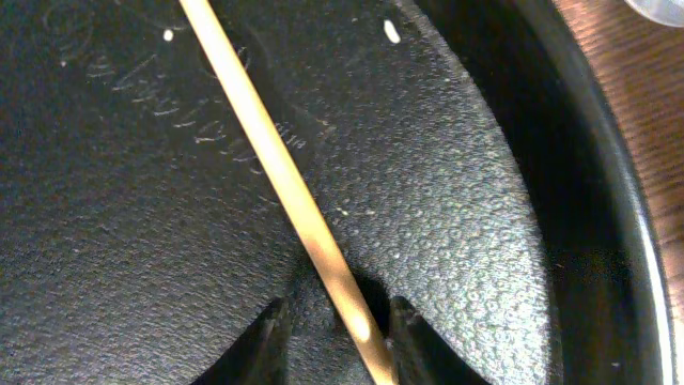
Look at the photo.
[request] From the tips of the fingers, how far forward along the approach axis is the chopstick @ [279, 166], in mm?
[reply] Around 19 millimetres to go.
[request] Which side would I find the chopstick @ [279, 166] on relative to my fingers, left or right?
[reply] Going by the photo, left.
